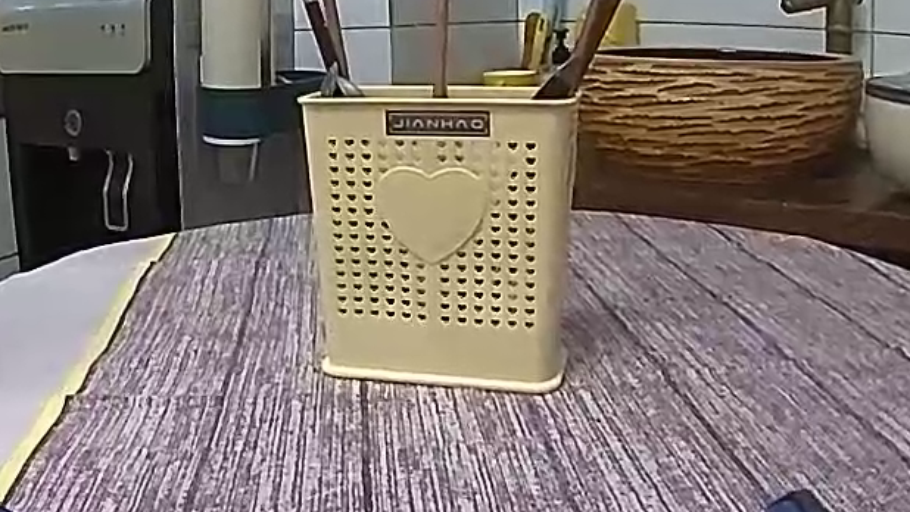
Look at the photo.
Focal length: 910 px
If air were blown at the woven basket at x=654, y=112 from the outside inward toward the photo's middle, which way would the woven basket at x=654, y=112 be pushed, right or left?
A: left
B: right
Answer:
A: left
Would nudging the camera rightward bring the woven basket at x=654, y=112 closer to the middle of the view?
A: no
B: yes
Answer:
B: yes
